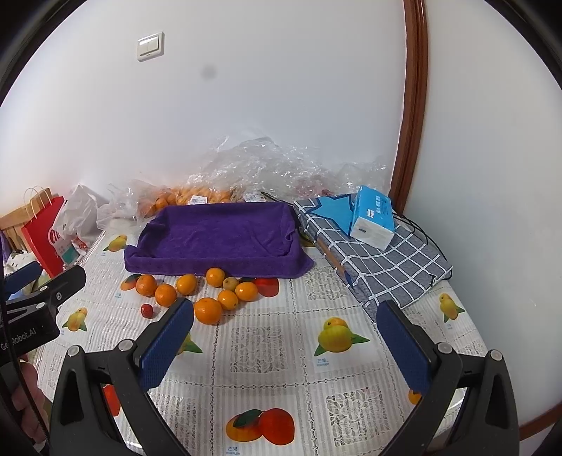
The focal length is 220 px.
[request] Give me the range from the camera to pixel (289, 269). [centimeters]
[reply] Roughly 38.1 centimetres
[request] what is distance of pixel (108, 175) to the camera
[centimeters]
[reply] Roughly 56.7 centimetres
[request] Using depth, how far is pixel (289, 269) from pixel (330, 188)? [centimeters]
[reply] Roughly 32.6 centimetres
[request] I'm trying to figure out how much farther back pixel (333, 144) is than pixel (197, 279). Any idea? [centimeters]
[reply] Roughly 23.1 centimetres
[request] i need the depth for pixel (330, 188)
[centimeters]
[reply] Roughly 60.7 centimetres
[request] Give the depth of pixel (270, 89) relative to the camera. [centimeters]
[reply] Roughly 50.0 centimetres
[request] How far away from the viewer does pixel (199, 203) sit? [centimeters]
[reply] Roughly 55.6 centimetres
